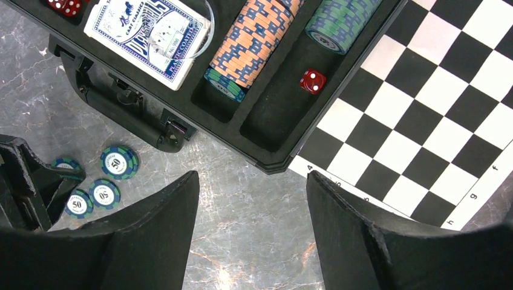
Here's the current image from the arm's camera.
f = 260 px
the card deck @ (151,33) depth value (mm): 213
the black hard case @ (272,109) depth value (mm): 253
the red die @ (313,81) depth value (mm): 228
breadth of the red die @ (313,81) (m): 0.020
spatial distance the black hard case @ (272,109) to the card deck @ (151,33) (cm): 12.3
